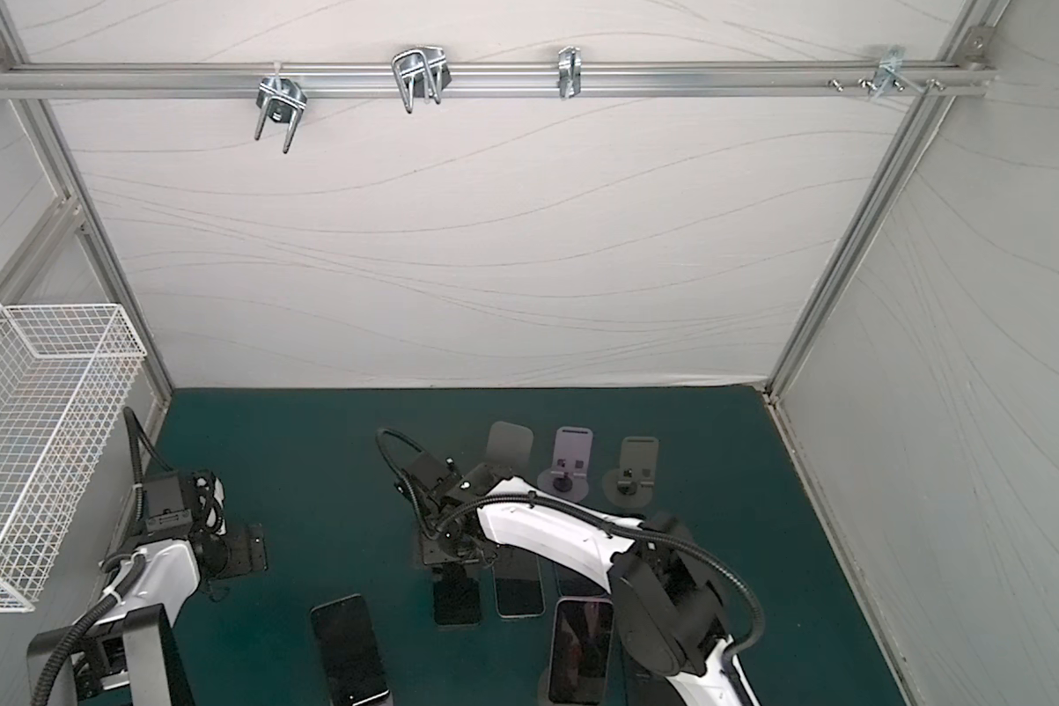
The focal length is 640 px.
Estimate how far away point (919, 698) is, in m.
0.921
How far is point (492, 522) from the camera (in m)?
0.701
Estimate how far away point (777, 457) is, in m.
1.164
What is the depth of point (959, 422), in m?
0.846
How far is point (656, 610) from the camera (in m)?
0.568
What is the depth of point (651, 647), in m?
0.579
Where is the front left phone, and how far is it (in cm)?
(356, 671), 79.8 cm
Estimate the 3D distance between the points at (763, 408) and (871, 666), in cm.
50.6
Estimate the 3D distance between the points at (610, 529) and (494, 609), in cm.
38.8
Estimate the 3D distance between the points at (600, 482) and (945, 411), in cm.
48.5
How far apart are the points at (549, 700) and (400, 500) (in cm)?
31.5
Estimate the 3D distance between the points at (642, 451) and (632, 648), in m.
0.486
